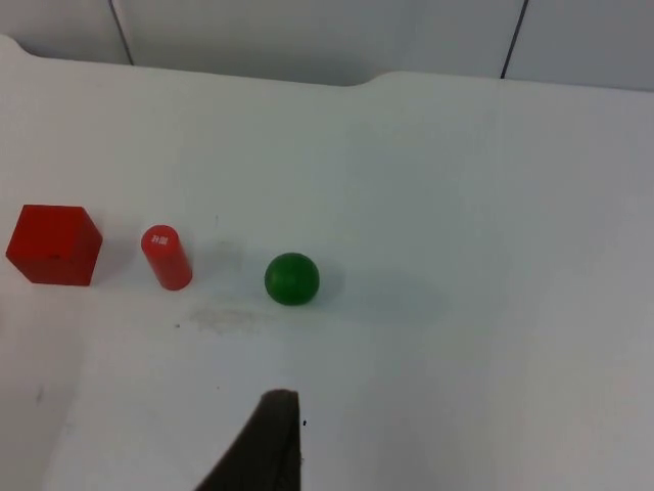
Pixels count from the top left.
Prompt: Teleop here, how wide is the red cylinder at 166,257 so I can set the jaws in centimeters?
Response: 2.8 cm

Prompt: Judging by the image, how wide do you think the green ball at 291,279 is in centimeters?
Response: 4.4 cm

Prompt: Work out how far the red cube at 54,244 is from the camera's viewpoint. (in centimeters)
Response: 49.1 cm

